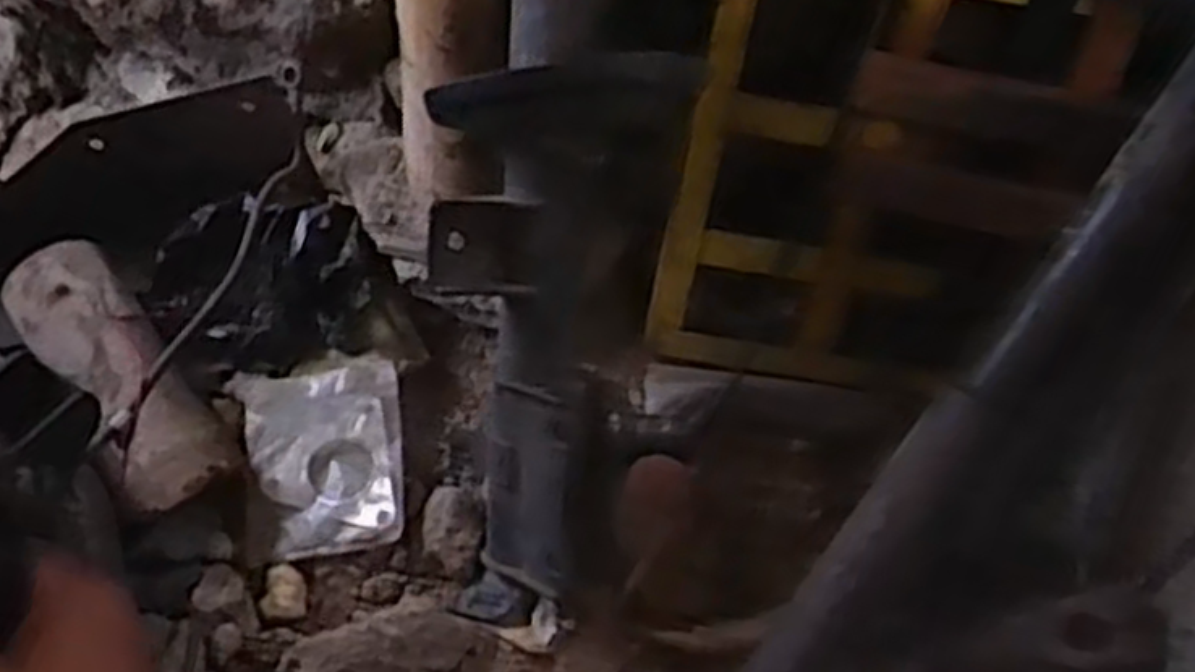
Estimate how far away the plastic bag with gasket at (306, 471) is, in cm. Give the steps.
Edge pixels: (324, 359), (324, 557)
Actual size ≈ 13.8 cm
Size in the image = 557 − 359 = 198 px
Focal length ≈ 1180 px
Depth = focal length × actual size ÷ size in the image = 1180 × 13.8 ÷ 198 = 82.2 cm
